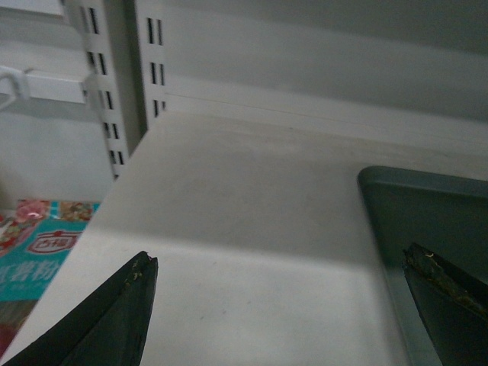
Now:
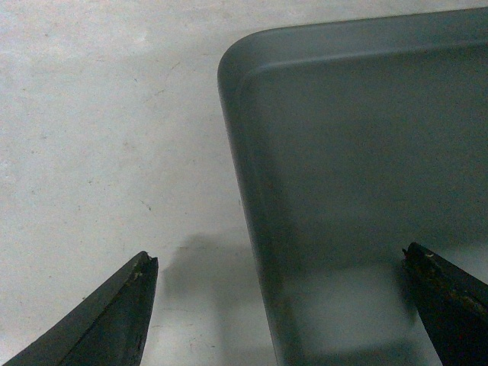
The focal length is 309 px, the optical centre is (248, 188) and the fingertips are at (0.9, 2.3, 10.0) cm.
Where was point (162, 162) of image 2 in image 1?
[324, 208]
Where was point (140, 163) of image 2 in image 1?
[315, 206]
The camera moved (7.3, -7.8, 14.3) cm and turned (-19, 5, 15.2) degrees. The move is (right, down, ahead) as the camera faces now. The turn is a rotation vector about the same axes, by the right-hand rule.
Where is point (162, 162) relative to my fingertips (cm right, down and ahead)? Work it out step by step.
Same point in image 1: (324, 208)
Lens distortion: small
Corrected for the turn = (324, 208) rotated by (19, -5, -15.2) degrees = (287, 87)
Shift in x = 287 - 162 = 125 px
Pixels from centre = 287 - 248 = 39 px
Depth = (focal length × move right - pixels from centre × move ahead) / shift = (309 × 7.3 - 39 × 14.3) / 125 = (2255.7 - 557.7) / 125 = 1698 / 125 = 13.6 cm
Right of the camera = (x - centre x) × depth / focal length = (162 - 248) × 13.6 / 309 = -3.8 cm
Down from the camera = (y - centre y) × depth / focal length = (162 - 188) × 13.6 / 309 = -1.1 cm
Offset = (right, down, depth) - fingertips = (-3.8, -1.1, 13.6) - (0.9, 2.3, 10.0) = (-4.7, -3.4, 3.6) cm
Between the fingers? no
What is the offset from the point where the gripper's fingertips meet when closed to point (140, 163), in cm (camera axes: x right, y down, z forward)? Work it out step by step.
Same point in image 1: (315, 206)
Lens distortion: small
Corrected for the turn = (315, 206) rotated by (19, -5, -15.2) degrees = (278, 87)
Shift in x = 278 - 140 = 138 px
Pixels from centre = 278 - 248 = 30 px
Depth = (focal length × move right - pixels from centre × move ahead) / shift = (309 × 7.3 - 30 × 14.3) / 138 = (2255.7 - 429) / 138 = 1826.7 / 138 = 13.2 cm
Right of the camera = (x - centre x) × depth / focal length = (140 - 248) × 13.2 / 309 = -4.6 cm
Down from the camera = (y - centre y) × depth / focal length = (163 - 188) × 13.2 / 309 = -1.1 cm
Offset = (right, down, depth) - fingertips = (-4.6, -1.1, 13.2) - (0.9, 2.3, 10.0) = (-5.5, -3.4, 3.2) cm
Between the fingers? no
